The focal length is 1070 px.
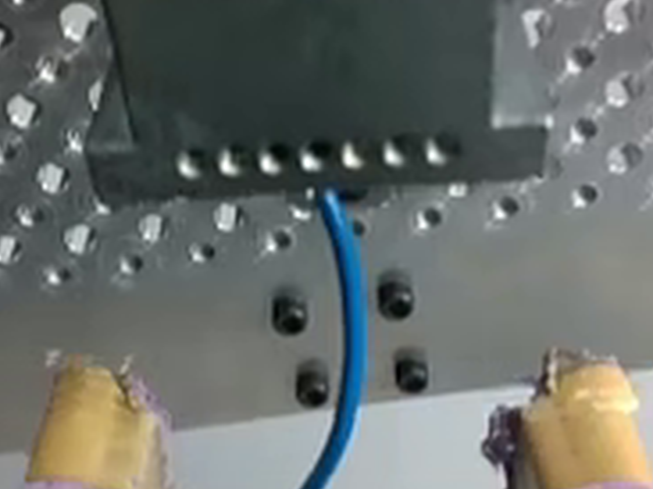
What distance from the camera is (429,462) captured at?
0.827 m

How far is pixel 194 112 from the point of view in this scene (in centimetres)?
10.3

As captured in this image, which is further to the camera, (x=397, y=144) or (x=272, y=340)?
(x=272, y=340)

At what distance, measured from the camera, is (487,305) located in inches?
11.45

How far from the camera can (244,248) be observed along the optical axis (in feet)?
0.909

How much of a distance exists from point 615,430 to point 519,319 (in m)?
0.180

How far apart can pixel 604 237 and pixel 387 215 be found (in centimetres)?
5.8

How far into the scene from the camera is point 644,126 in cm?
25.8

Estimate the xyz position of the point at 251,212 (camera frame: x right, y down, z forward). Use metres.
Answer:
(-0.019, -0.008, 0.270)

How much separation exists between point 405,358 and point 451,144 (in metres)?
0.202

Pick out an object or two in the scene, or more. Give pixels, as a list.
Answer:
- blue cable (355, 312)

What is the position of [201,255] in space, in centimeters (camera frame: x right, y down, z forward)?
(-3.3, 0.3, 28.1)

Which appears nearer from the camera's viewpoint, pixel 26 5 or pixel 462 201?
pixel 26 5

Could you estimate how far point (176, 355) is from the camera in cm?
30.1

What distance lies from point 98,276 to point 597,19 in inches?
5.55

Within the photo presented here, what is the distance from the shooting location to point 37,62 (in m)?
0.244

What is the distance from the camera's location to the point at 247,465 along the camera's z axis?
2.814 ft

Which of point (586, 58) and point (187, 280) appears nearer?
point (586, 58)
